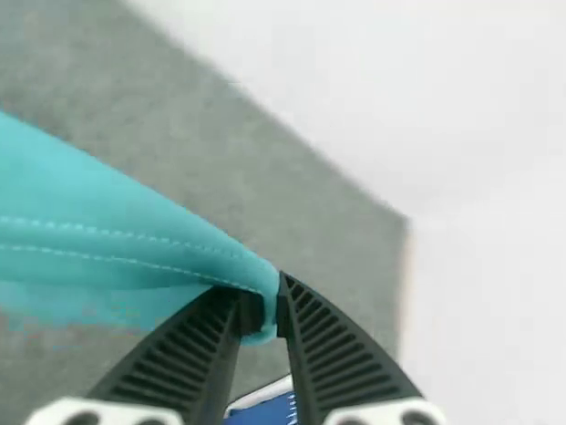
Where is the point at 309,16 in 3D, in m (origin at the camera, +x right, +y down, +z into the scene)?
(0.028, -0.206, 0.434)

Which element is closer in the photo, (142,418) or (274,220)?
(142,418)

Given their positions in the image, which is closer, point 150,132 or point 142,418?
point 142,418

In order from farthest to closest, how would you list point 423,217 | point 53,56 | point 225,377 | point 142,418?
1. point 423,217
2. point 53,56
3. point 225,377
4. point 142,418

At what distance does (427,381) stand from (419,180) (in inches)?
11.08

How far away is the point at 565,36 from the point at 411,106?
0.160m

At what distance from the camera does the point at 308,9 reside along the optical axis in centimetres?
42.8

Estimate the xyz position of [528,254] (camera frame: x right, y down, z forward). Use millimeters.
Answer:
(316, 55, 522)

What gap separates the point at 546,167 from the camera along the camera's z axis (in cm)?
50.1

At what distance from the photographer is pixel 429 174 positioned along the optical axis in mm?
568

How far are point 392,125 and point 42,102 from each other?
0.376 meters

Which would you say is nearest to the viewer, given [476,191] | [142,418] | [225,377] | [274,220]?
[142,418]

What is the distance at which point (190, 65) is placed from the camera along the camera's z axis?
48.9cm

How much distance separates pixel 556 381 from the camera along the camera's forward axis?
1.442 feet

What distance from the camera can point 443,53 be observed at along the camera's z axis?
0.425 metres

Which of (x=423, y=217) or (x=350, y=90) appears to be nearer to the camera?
(x=350, y=90)

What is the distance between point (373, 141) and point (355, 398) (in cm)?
49.4

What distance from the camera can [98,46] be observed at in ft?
1.383

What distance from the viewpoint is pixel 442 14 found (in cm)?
39.7

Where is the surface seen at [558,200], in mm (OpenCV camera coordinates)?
(347, -16, 509)

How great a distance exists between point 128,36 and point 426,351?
550 mm

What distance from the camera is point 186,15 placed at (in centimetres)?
46.3

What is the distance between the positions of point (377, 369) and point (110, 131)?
1.259ft
